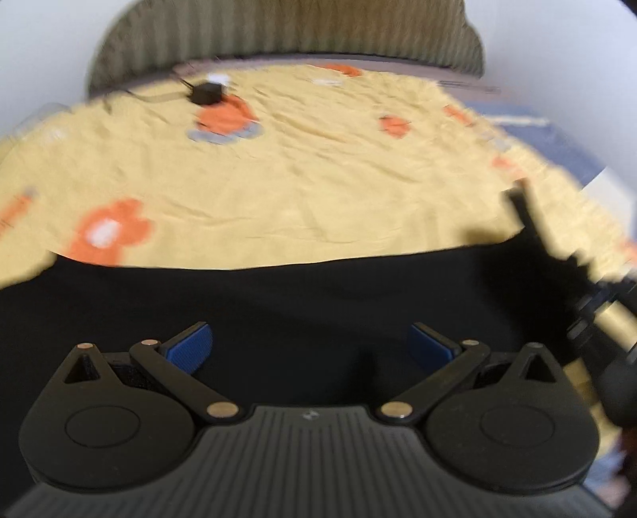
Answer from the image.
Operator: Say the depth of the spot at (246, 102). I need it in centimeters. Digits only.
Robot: 45.6
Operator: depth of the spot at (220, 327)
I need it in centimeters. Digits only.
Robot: 16.9
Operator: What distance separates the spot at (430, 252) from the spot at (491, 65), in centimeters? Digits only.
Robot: 205.7
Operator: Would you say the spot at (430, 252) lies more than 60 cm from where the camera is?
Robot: No.
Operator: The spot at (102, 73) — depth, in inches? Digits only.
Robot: 26.2
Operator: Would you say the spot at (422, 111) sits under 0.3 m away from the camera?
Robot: No.
